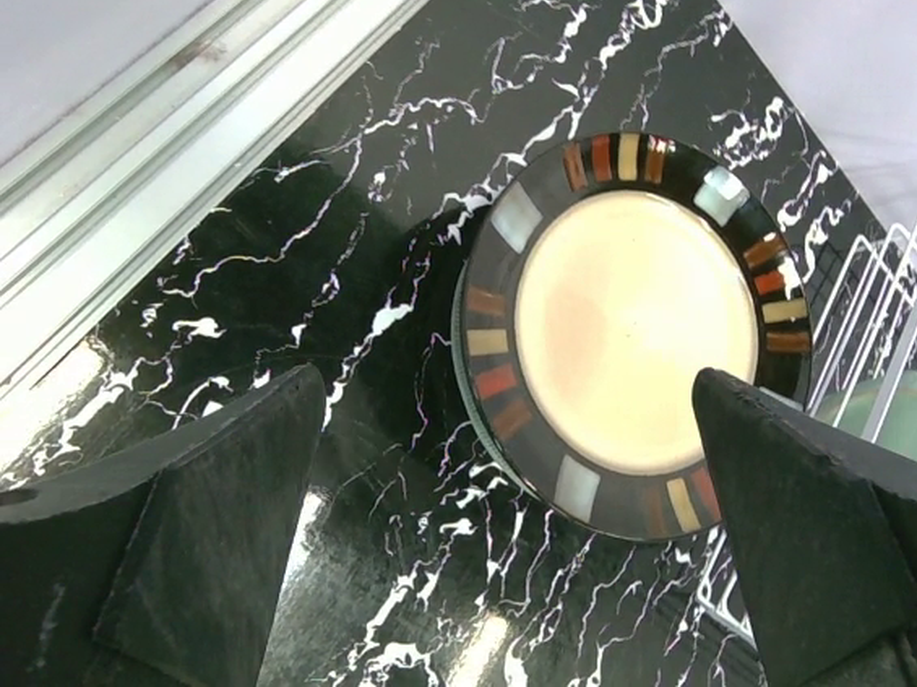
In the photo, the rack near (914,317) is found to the right of the gripper.
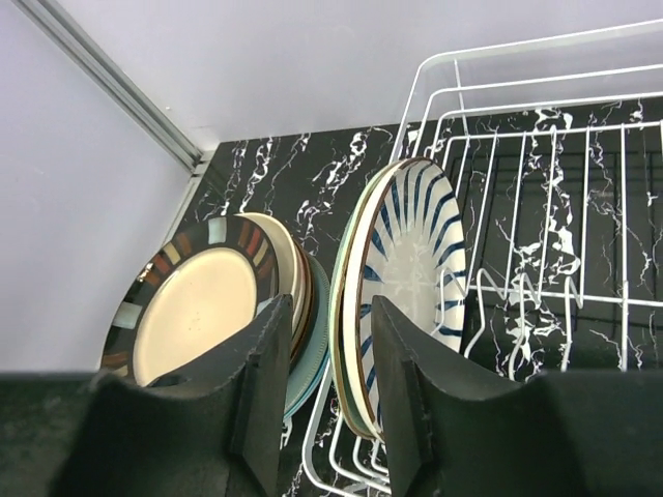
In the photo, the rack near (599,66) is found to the right of the gripper.
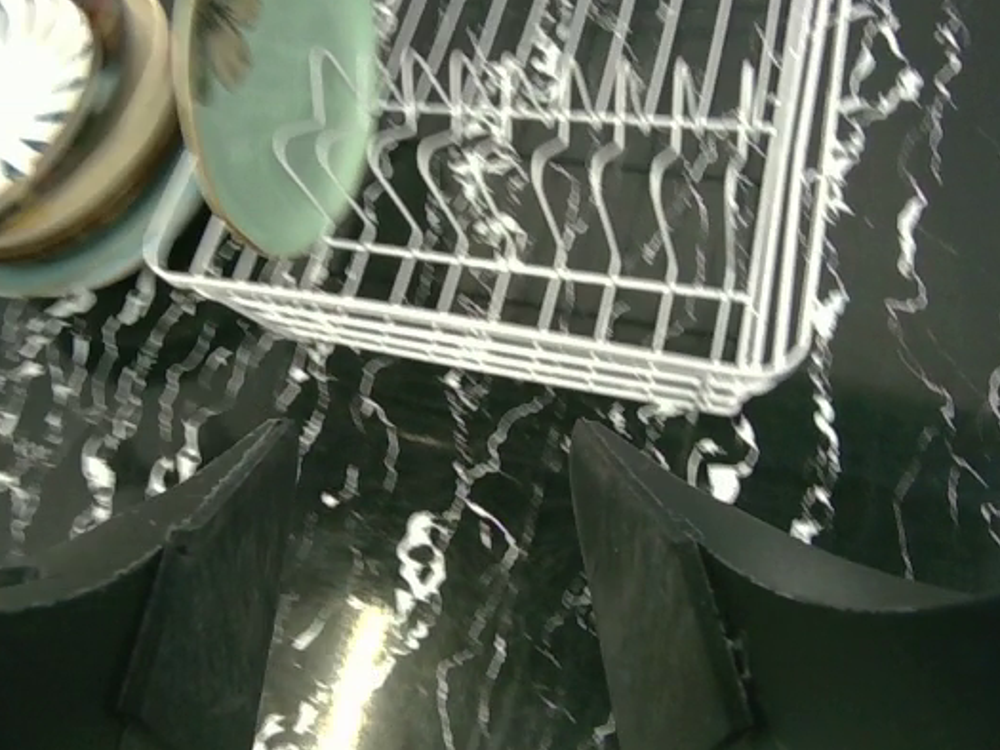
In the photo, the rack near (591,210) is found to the right of the gripper.
